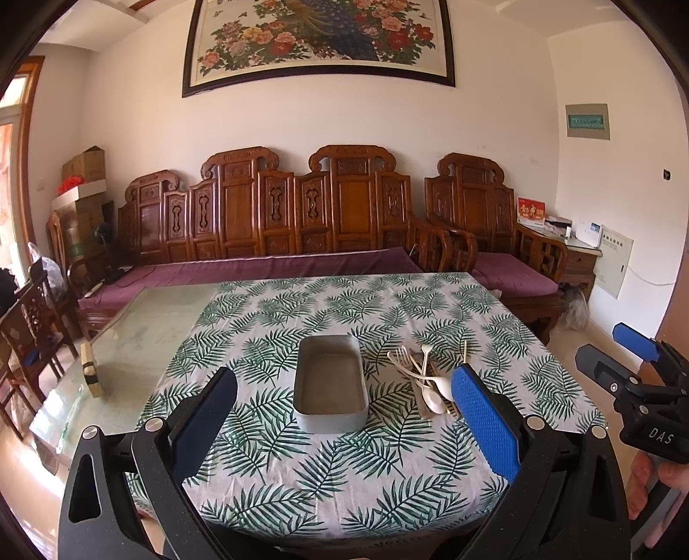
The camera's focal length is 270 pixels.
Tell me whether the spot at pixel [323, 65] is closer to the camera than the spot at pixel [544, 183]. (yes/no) yes
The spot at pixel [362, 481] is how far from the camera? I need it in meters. 0.32
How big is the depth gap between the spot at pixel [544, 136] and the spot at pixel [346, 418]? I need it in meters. 0.99
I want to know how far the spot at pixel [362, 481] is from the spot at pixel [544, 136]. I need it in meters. 2.43
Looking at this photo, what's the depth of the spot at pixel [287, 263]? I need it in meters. 1.40
